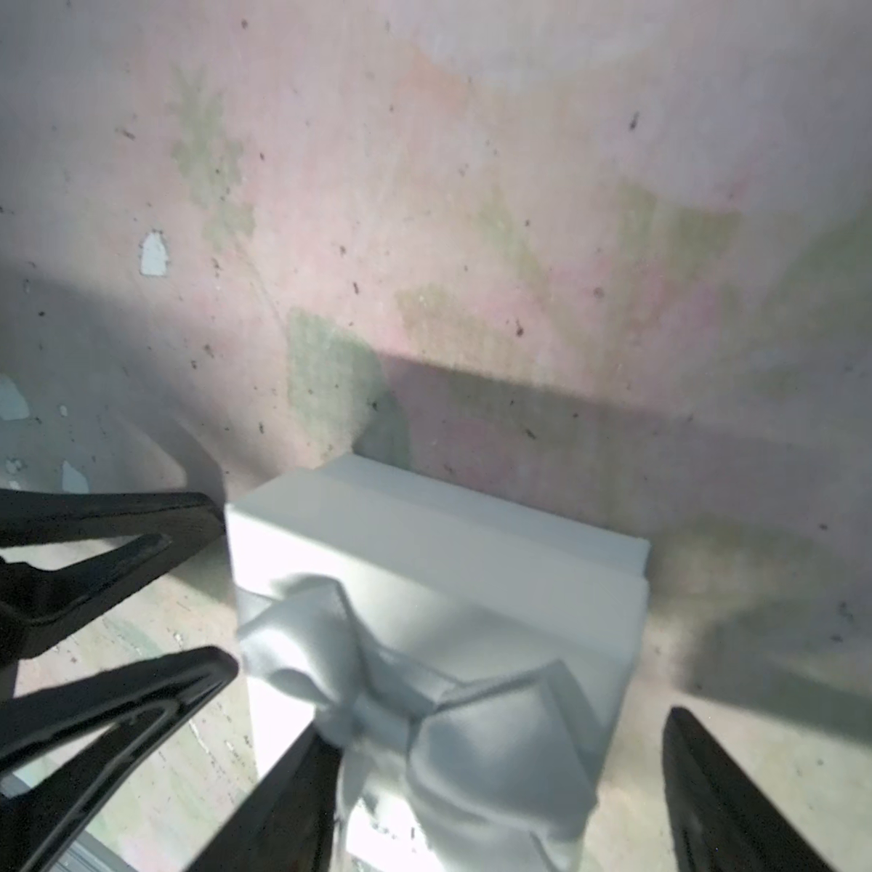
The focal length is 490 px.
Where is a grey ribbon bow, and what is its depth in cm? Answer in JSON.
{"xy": [501, 779], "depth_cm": 7.6}
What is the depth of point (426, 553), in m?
0.086
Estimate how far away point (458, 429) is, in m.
0.108
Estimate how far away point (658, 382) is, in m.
0.089
